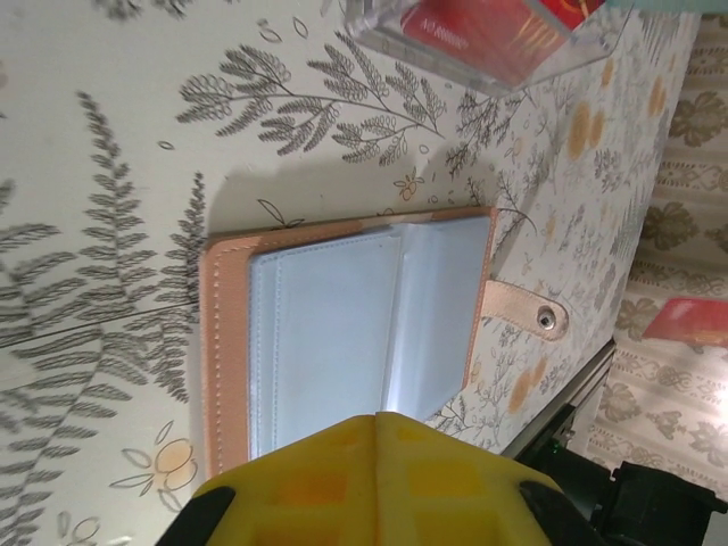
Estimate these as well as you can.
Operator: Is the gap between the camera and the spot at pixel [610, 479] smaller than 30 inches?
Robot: Yes
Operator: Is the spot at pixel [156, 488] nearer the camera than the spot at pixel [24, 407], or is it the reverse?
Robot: The spot at pixel [24, 407]
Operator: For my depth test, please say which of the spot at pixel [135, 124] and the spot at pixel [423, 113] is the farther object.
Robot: The spot at pixel [423, 113]
